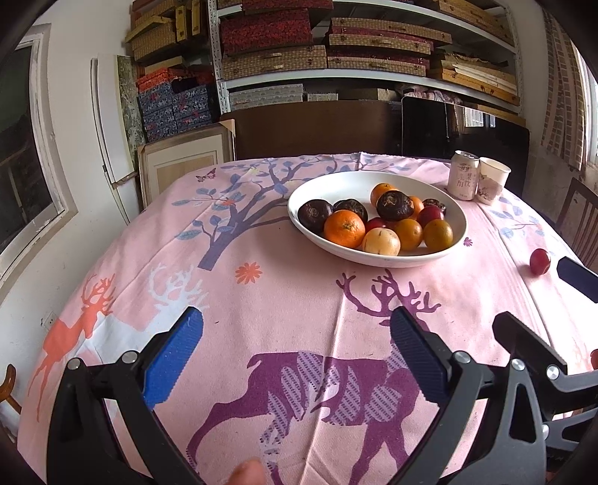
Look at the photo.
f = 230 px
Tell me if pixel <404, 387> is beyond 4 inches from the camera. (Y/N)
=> Y
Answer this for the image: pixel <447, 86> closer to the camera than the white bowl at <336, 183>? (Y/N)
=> N
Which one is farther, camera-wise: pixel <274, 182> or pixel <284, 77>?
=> Pixel <284, 77>
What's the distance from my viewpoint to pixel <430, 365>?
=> 2.6 inches
